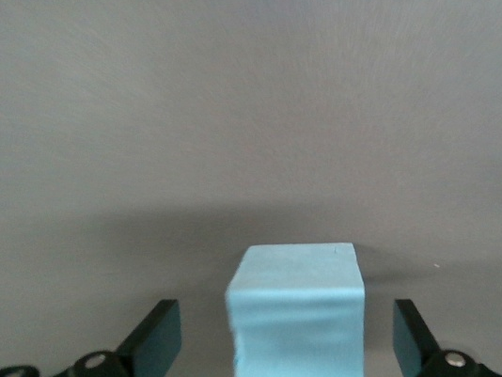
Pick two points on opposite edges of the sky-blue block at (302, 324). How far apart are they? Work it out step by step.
True span ≈ 5.9 cm
Opposite edges: (230, 324), (363, 324)
Span in the image = 363 - 230 = 133 px
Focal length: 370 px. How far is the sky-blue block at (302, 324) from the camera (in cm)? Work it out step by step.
Depth = focal length × true span / span in the image = 370 × 5.9 / 133 = 16.4 cm
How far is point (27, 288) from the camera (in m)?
0.23
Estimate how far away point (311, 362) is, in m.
0.16
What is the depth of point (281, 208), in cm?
21.6
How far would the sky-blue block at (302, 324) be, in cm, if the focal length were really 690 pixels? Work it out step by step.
Depth = focal length × true span / span in the image = 690 × 5.9 / 133 = 30.6 cm
